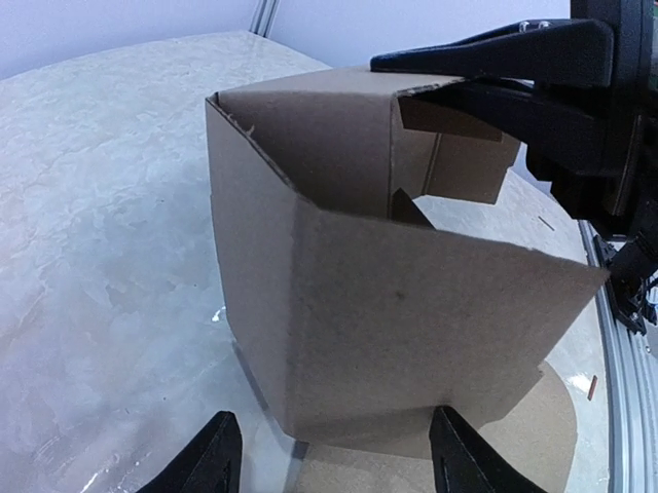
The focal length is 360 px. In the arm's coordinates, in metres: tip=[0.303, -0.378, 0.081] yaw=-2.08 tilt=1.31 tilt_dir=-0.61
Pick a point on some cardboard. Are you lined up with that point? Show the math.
Cardboard: pixel (401, 320)
Going straight down, the gripper lands at: (282, 473)
Offset right in the picture ~ 0.005 m
Offset up in the picture ~ 0.014 m
Picture right, in the arm's axes = (cos(yaw), sin(yaw)) = (cos(-2.08), sin(-2.08)) = (-0.487, -0.873)
Picture up, in the arm's axes = (-sin(yaw), cos(yaw)) = (0.873, -0.487)
Move = offset right * picture right + offset up * picture up = 0.005 * (-0.487, -0.873) + 0.014 * (0.873, -0.487) = (0.010, -0.011) m
New position = tip + move = (0.303, -0.378) + (0.010, -0.011) = (0.313, -0.389) m
Distance to move = sqrt(0.010**2 + (-0.011)**2) = 0.015 m
Lined up (within 0.02 m)? 0.015 < 0.02, so yes
